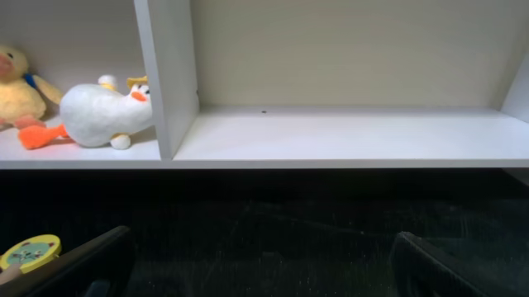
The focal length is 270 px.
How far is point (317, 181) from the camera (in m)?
0.435
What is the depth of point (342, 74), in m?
0.466
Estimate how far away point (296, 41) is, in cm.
43.9
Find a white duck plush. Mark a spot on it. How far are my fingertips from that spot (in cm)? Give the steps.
Where the fingertips would meet: at (263, 234), depth ≈ 9.9 cm
White duck plush: at (103, 115), depth ≈ 31.3 cm
Ahead = object depth - fingertip depth = 31.3 - 9.9 = 21.4 cm
Right of the fingertips ≈ -18.6 cm
Down from the fingertips ≈ -7.2 cm
Straight-line distance = √(ahead² + right² + down²) = √(21.4² + (-18.6)² + (-7.2)²) = 29.3 cm
